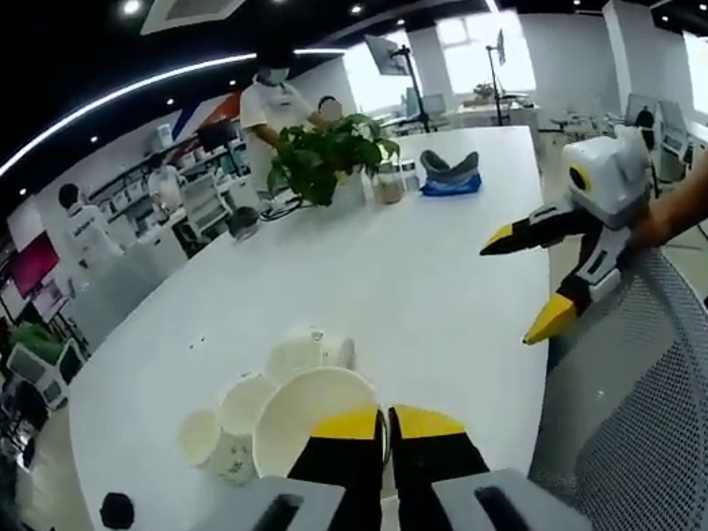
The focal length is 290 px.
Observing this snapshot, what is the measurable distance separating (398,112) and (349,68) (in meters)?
1.580

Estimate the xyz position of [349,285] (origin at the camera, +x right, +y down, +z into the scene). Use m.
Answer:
(-0.008, 0.037, 0.541)

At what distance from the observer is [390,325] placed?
0.416 meters

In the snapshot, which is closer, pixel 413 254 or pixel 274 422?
pixel 274 422

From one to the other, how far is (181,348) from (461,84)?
5745 millimetres

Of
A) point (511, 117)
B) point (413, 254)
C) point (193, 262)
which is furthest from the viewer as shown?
point (511, 117)

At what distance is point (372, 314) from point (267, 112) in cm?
148.0

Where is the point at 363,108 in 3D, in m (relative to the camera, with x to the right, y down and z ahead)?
(0.132, -3.349, 5.445)

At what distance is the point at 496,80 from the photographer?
219.9 centimetres

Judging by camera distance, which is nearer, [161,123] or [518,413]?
[518,413]

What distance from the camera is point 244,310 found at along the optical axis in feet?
1.921

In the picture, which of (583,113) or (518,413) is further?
(583,113)

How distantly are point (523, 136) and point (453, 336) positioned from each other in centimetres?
131.5

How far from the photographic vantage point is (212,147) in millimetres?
3364

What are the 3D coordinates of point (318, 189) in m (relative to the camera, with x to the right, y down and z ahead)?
(-0.104, -0.220, 0.806)

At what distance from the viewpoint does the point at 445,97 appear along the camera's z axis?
15.264 feet

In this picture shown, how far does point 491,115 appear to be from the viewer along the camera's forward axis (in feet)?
8.885

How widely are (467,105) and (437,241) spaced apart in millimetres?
3810

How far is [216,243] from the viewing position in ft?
3.643

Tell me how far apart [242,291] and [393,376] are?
18.27 inches

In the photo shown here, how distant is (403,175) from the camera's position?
843 mm

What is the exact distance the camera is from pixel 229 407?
0.870ft

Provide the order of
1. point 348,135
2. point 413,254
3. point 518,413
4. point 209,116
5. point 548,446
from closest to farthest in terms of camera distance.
1. point 548,446
2. point 518,413
3. point 413,254
4. point 348,135
5. point 209,116
